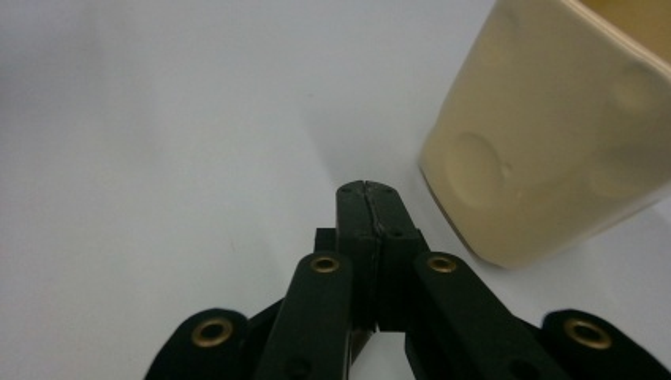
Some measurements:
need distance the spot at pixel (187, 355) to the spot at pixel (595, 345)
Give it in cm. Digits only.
6.3

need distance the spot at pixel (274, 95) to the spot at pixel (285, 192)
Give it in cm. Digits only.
7.3

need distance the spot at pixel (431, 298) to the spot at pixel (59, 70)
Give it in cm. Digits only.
25.5

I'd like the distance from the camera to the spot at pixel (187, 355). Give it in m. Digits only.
0.052

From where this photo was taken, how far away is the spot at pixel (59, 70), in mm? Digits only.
209

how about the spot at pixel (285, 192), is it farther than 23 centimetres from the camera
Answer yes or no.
No

